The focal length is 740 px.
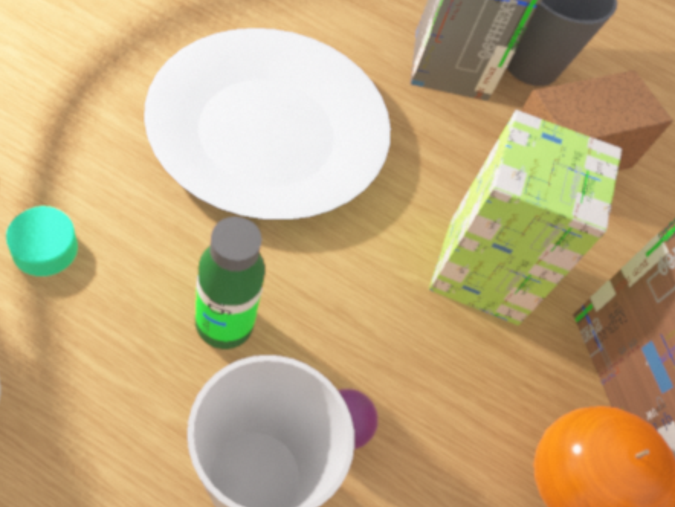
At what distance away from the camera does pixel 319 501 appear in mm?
384

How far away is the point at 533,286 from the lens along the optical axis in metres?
0.531

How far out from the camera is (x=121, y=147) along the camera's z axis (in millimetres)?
591

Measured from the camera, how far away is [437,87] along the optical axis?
68.5 centimetres

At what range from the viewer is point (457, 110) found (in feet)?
2.233

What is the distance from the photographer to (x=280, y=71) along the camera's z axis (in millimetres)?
656

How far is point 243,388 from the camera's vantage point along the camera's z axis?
43.7cm

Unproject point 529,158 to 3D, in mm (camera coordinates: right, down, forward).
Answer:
(119, -60, 485)

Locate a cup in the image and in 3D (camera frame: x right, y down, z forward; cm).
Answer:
[269, 440], at (-4.5, 12.4, 48.7)

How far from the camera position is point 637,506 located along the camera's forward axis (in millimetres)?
445
